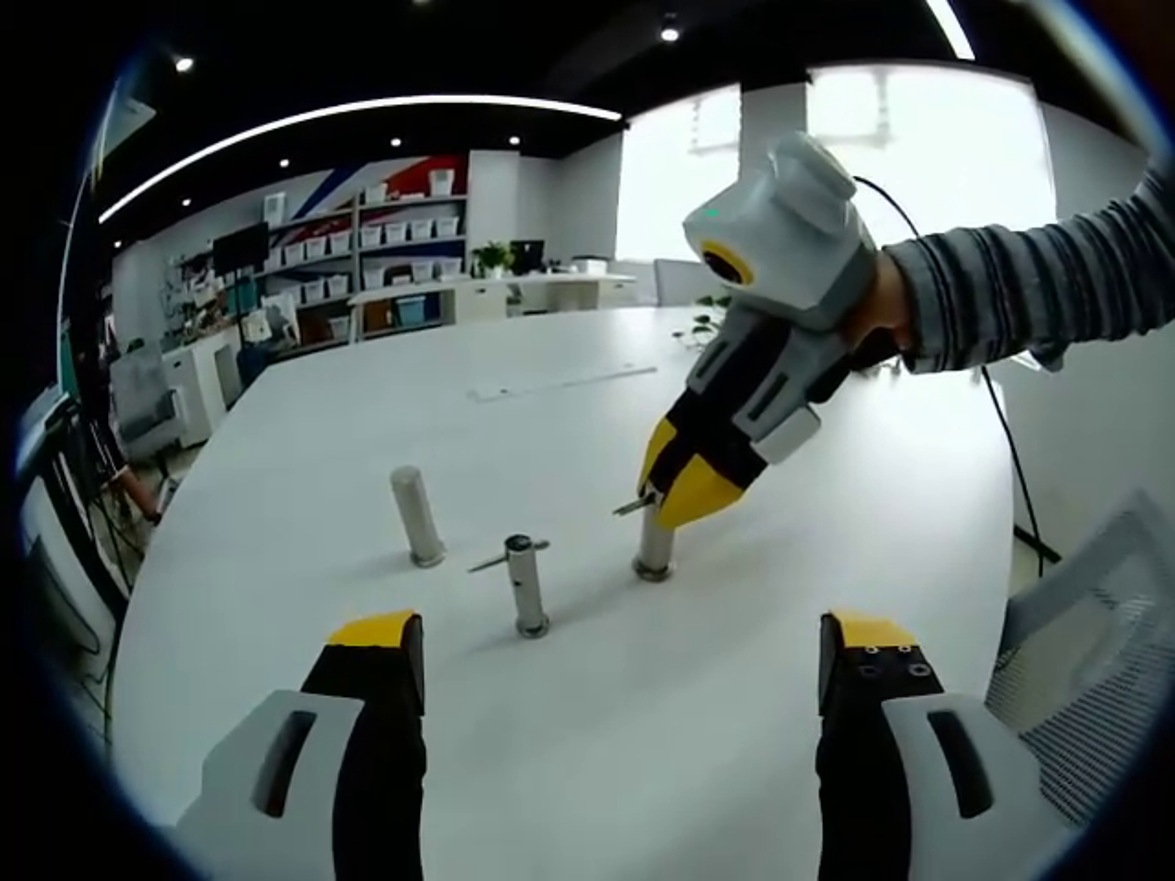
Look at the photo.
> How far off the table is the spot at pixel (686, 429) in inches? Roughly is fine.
about 4 inches
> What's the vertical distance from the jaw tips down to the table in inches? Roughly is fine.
about 3 inches
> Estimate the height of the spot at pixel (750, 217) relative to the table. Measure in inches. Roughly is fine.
about 8 inches
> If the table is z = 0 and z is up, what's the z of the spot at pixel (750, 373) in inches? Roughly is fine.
about 5 inches
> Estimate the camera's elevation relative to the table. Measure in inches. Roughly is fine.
about 7 inches
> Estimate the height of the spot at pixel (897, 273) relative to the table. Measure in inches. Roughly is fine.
about 8 inches
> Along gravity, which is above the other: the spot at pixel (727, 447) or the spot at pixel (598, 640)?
the spot at pixel (727, 447)
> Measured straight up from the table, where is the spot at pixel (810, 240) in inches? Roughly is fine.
about 8 inches
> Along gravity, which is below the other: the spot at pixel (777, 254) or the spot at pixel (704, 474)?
the spot at pixel (704, 474)
